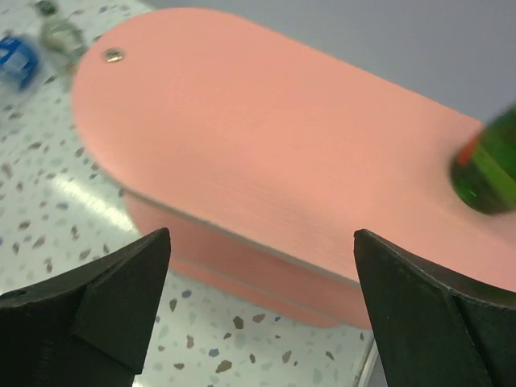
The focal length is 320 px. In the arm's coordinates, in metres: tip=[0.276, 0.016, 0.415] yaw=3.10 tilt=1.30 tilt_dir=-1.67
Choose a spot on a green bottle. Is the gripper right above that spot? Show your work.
Green bottle: at (482, 172)
Spot straight below the gripper: (213, 308)
Offset right in the picture: about 0.161 m
Offset up in the picture: about 0.062 m
Picture right, in the arm's axes = (cos(yaw), sin(yaw)) = (cos(3.10), sin(3.10)) = (-0.999, 0.042)
Picture up, in the arm's axes = (-sin(yaw), cos(yaw)) = (-0.042, -0.999)
Move = offset right * picture right + offset up * picture up = 0.161 * (-0.999, 0.042) + 0.062 * (-0.042, -0.999) = (-0.163, -0.055) m
Target = tip + move = (0.276, 0.016) + (-0.163, -0.055) = (0.113, -0.039) m
Length of the move = sqrt((-0.163)^2 + (-0.055)^2) = 0.172 m
Lined up (within 0.02 m)? 0.172 >= 0.02, so no
